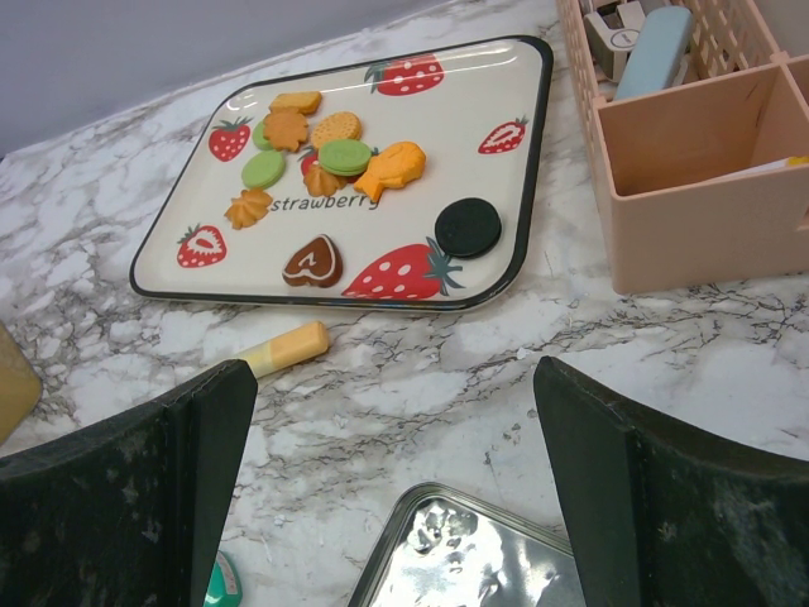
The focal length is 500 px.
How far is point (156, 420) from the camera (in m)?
0.096
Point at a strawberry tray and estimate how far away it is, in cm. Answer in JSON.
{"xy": [470, 101], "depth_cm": 41.6}
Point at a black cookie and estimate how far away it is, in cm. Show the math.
Position in the image: (468, 226)
Edge pixels: (438, 240), (499, 216)
Span in pixels = sqrt((499 - 438)**2 + (240 - 216)**2) = 66 px
Physical span ~ 4.4 cm
Depth = focal length * physical span / span in pixels = 500 * 4.4 / 66 = 33.3 cm
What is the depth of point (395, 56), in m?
0.469
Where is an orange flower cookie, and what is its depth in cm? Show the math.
Position in the image: (250, 205)
Edge pixels: (231, 220), (266, 193)
Span in pixels = sqrt((266 - 231)**2 + (220 - 193)**2) = 44 px
Physical span ~ 3.9 cm
Depth = focal length * physical span / span in pixels = 500 * 3.9 / 44 = 44.3 cm
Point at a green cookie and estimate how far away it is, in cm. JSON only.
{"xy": [266, 167], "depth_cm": 45.9}
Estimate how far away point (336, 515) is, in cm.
28.8
